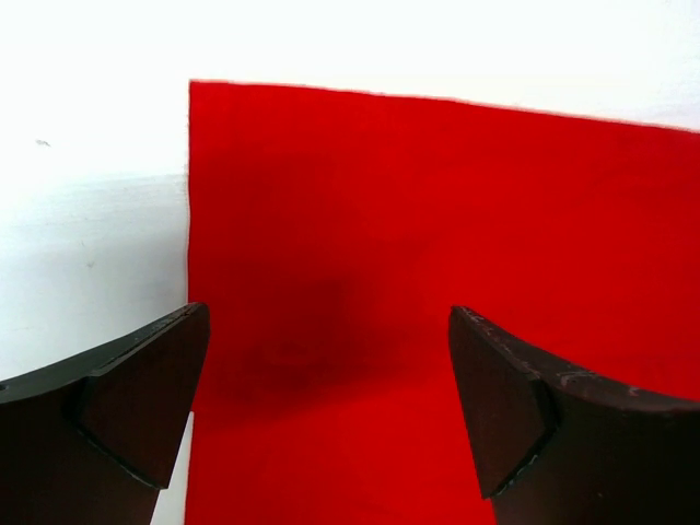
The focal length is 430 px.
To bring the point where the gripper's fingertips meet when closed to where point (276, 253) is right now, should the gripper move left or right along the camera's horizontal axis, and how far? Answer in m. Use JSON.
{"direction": "left", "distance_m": 0.028}

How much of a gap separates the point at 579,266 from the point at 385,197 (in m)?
0.125

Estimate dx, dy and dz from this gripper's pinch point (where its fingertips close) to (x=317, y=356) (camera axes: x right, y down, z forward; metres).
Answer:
(-0.008, 0.032, 0.085)

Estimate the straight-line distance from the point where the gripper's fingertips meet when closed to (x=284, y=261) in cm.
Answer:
7.6

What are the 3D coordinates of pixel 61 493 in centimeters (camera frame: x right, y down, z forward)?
(-5.0, 4.1, 7.6)

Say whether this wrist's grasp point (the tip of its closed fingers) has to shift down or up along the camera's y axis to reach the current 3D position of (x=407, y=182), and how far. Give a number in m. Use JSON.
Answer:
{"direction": "up", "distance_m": 0.060}

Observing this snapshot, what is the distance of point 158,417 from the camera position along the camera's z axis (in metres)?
0.111

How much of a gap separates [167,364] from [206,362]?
111 millimetres

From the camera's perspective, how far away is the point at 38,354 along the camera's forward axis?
8.16 inches

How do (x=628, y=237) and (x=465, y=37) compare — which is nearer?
(x=465, y=37)

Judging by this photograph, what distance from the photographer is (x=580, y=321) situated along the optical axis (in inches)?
10.11

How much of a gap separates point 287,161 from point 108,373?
142mm

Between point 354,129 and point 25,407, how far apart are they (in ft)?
0.587

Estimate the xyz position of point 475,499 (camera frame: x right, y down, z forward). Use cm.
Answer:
(8.8, 15.3, 28.0)

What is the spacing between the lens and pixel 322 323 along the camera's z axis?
231mm

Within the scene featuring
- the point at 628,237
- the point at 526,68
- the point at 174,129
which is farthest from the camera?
the point at 628,237

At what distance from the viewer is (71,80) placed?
7.25 inches

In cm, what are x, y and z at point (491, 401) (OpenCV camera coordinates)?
(3.7, 3.3, 10.6)

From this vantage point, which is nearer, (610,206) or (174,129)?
(174,129)

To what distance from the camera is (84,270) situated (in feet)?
0.665

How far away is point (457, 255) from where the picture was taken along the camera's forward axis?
9.28 inches

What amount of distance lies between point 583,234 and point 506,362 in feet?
0.614

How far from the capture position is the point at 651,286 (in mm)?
261

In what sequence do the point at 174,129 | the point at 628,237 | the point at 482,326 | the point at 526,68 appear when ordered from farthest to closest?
1. the point at 628,237
2. the point at 526,68
3. the point at 174,129
4. the point at 482,326

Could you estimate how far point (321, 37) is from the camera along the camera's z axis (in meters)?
0.199

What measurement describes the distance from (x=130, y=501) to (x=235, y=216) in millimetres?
137
